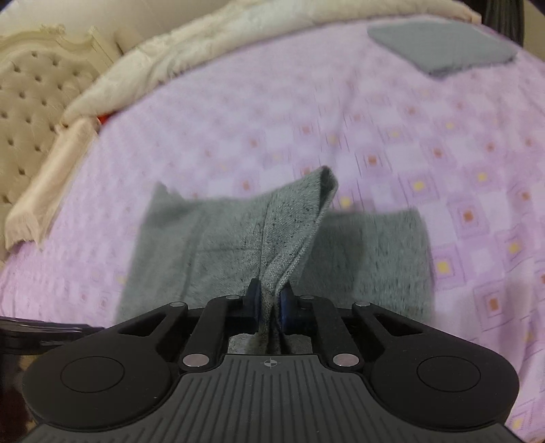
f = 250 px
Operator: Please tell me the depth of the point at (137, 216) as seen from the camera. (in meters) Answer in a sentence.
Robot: The point at (137, 216) sits 0.407 meters from the camera.
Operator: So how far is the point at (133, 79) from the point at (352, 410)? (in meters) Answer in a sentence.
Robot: Going straight from the point at (133, 79) to the point at (352, 410) covers 1.139 meters.
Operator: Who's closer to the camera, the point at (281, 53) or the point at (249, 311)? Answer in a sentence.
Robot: Comparing the point at (281, 53) with the point at (249, 311), the nearer to the camera is the point at (249, 311).
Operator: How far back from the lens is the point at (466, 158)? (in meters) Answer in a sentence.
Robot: In camera coordinates, the point at (466, 158) has a depth of 0.231 meters.
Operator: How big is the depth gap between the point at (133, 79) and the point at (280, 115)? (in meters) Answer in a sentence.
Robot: Taking the point at (280, 115) as the reference, the point at (133, 79) is farther away by 0.392 meters.
